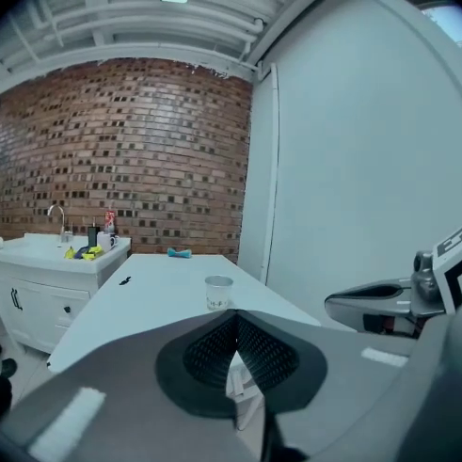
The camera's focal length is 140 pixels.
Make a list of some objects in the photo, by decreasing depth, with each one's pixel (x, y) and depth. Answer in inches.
white mug: [106, 242], 26.0 in
clear plastic cup: [217, 288], 12.6 in

